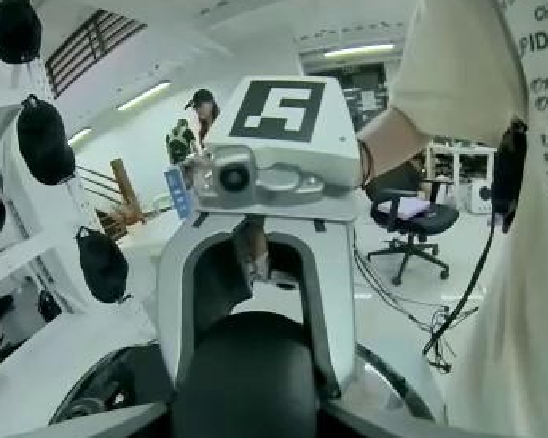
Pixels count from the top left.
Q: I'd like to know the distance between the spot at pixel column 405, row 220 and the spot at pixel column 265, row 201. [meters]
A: 1.708 meters
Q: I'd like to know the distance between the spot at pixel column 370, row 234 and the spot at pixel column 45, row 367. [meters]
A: 2.640 meters
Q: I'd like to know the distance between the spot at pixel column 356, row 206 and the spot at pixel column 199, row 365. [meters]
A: 0.124 meters
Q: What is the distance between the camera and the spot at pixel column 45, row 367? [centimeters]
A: 52.0 centimeters
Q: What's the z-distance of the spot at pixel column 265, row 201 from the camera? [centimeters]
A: 14.9 centimeters
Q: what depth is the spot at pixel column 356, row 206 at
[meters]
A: 0.147 meters
